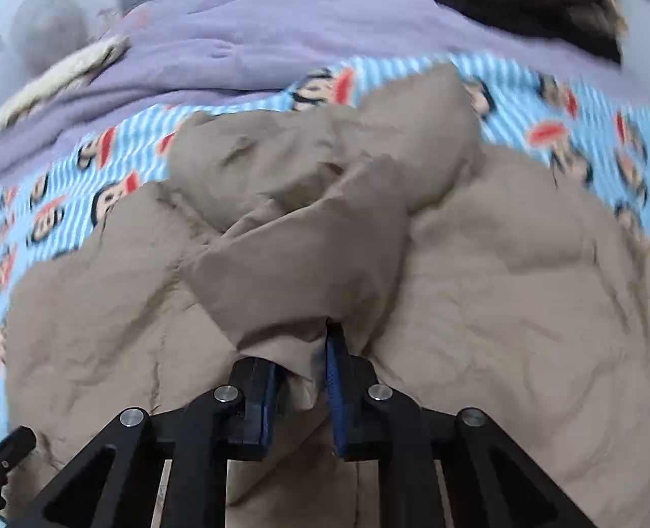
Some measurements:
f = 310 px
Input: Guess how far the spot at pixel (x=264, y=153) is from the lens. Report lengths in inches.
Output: About 6.8 inches
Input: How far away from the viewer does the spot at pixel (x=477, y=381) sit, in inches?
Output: About 4.9 inches
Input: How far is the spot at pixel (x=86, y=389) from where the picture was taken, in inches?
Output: About 6.2 inches
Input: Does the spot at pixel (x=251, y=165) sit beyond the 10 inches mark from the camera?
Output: Nope
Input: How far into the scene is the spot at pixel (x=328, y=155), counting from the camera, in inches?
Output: About 6.5 inches
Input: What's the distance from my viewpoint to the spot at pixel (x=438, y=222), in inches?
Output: About 6.3 inches
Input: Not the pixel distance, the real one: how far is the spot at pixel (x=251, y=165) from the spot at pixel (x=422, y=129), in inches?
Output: About 4.0 inches
